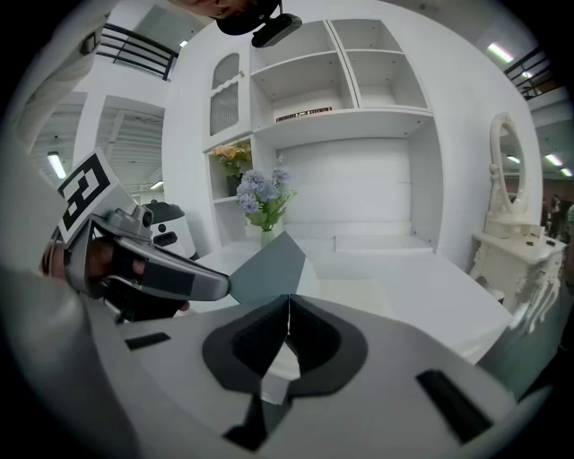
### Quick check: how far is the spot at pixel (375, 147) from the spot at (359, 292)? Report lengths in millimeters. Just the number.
677

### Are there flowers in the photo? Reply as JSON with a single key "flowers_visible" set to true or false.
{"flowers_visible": true}

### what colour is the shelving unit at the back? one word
White

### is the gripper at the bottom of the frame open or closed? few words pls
Closed, or nearly so

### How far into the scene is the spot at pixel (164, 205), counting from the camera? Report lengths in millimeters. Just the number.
707

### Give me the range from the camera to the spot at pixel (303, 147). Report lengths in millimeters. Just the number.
660

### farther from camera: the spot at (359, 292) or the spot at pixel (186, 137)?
spot at pixel (186, 137)

